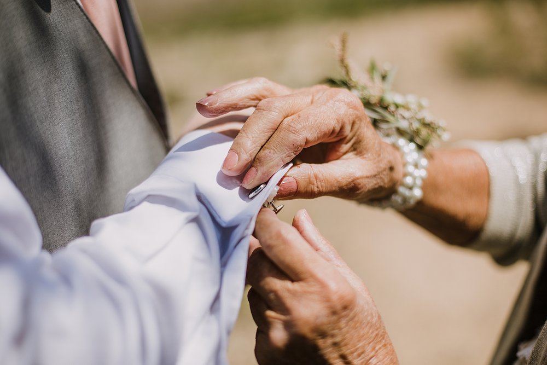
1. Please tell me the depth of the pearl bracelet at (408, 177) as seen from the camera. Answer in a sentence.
The z-distance from the camera to the pearl bracelet at (408, 177) is 47.3 cm.
